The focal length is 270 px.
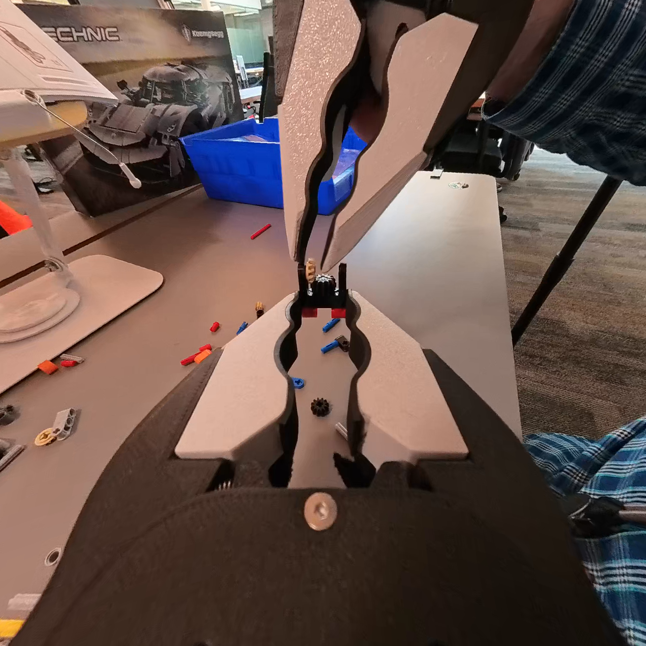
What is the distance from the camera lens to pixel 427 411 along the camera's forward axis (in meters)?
0.072

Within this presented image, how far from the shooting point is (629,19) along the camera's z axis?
142 millimetres

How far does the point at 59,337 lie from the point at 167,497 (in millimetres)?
316

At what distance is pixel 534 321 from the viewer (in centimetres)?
127.6

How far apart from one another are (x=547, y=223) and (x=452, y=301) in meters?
2.356

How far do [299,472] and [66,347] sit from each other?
25.6 centimetres

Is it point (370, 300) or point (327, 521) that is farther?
point (370, 300)

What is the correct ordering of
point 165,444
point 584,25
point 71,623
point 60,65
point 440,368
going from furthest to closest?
1. point 60,65
2. point 584,25
3. point 440,368
4. point 165,444
5. point 71,623

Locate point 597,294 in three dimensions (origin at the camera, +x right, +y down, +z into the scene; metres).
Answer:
(1.400, -0.145, 1.381)

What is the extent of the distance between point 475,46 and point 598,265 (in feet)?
6.990

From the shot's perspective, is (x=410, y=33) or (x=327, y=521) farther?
(x=410, y=33)

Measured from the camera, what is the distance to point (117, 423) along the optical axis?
203 mm

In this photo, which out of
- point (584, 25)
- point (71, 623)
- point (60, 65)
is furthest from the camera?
point (60, 65)

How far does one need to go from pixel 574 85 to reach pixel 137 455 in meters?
0.281

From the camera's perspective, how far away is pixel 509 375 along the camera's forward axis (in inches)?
8.39

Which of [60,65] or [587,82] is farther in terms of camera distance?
[60,65]

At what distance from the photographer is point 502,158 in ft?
5.807

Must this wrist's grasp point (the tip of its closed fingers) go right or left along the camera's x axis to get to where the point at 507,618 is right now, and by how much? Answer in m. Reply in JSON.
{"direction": "right", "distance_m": 0.026}

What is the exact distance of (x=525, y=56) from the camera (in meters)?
0.160

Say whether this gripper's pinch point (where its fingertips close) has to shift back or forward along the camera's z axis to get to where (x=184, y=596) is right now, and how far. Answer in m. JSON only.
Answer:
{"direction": "back", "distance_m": 0.112}

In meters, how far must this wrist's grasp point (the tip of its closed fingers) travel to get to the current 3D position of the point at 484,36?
0.116

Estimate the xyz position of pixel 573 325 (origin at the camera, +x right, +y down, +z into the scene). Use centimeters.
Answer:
(114.8, 1.0, 124.4)

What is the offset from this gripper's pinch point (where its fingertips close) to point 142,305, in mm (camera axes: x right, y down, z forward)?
(-204, -4, 154)

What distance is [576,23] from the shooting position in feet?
0.471

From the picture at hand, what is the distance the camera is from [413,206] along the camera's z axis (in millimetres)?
457

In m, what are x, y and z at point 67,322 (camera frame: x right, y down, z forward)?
(-0.269, -0.001, 0.285)

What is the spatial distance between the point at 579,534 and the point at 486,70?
0.216 meters
